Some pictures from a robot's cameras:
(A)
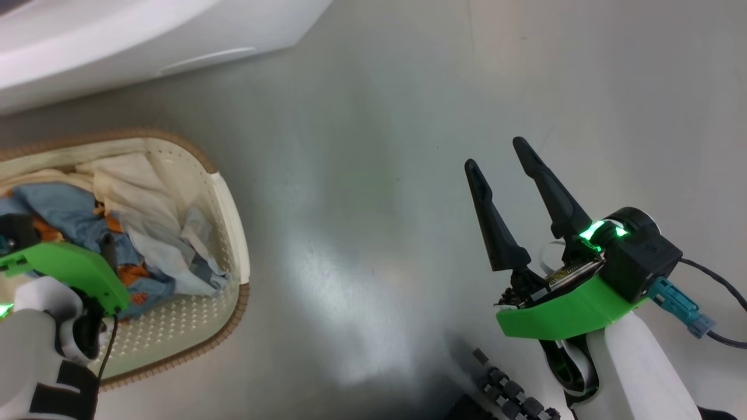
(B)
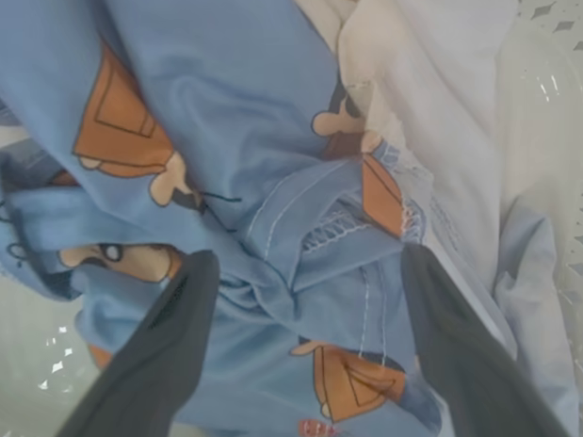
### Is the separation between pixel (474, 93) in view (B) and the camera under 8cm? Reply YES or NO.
NO

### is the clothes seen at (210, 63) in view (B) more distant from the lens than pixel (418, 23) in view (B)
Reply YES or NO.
NO

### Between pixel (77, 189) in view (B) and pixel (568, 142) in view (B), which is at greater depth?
pixel (568, 142) in view (B)

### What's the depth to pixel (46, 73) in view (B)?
10.7cm

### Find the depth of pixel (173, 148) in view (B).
12.5cm

